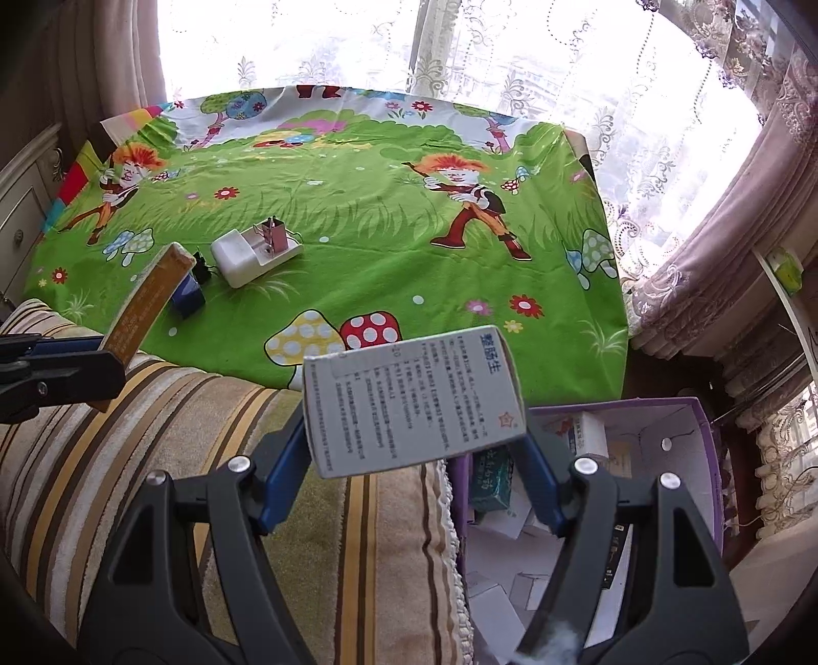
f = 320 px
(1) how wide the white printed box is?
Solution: Approximately 3.9 cm.
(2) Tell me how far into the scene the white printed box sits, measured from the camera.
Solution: Approximately 9.3 cm.
